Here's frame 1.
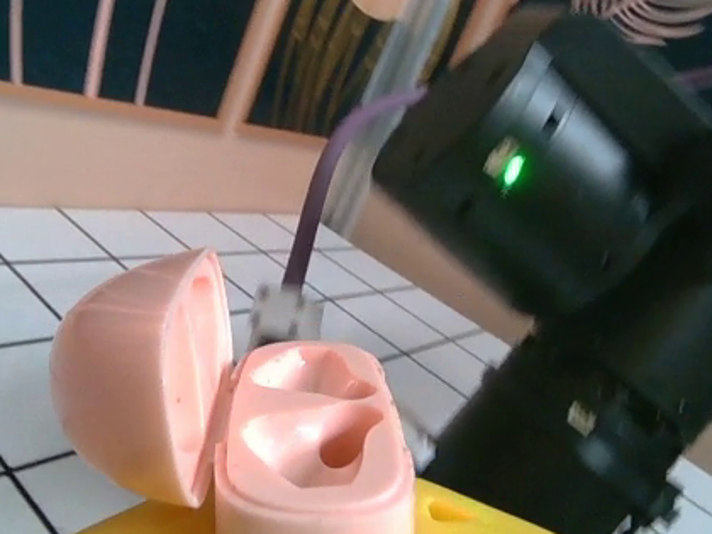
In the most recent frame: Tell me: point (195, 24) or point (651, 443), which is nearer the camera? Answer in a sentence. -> The nearer one is point (651, 443).
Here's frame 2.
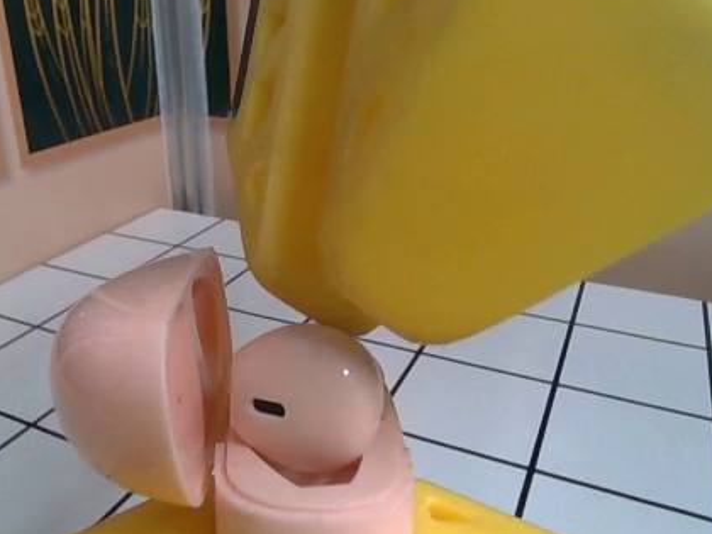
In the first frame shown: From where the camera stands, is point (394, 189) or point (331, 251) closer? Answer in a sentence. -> It looks like point (394, 189) is nearer.
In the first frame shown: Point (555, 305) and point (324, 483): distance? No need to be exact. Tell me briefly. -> Roughly 13 centimeters in a straight line.
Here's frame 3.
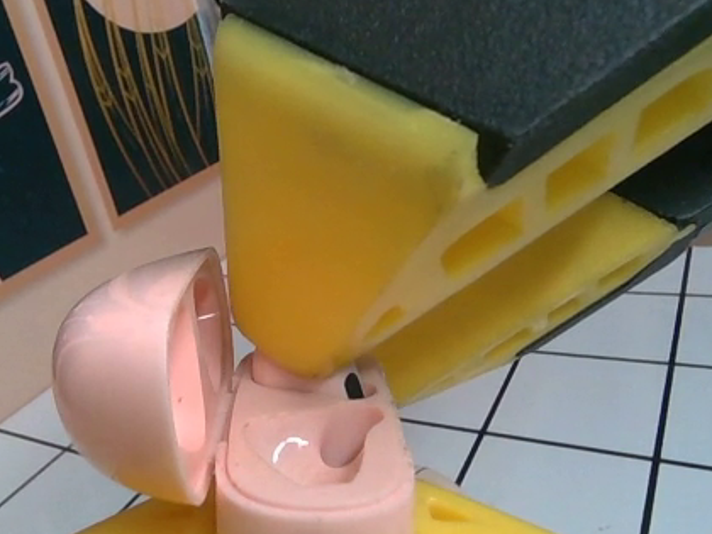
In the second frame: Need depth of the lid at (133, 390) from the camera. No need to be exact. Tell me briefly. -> Close to 6 centimeters.
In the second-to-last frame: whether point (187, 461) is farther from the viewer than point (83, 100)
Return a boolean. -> false
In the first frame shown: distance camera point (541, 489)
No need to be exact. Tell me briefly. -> Close to 19 centimeters.
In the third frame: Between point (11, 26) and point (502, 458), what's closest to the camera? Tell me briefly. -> Closer: point (502, 458)
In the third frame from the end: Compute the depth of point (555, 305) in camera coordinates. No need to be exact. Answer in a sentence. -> I'd estimate 18 centimeters.
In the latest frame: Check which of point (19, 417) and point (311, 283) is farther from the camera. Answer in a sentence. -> Point (19, 417) lies farther out.
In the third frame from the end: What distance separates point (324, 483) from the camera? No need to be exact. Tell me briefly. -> Estimated at 7 centimeters.
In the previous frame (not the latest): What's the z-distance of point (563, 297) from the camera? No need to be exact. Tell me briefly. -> Estimated at 62 centimeters.
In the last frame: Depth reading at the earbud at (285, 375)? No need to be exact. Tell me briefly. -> Roughly 8 centimeters.
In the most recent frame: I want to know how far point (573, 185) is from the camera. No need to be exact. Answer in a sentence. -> It's roughly 7 centimeters from the lens.
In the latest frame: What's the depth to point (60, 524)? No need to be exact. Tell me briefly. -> 43 centimeters.
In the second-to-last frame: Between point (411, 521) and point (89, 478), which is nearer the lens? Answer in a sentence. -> Point (411, 521) is closer.
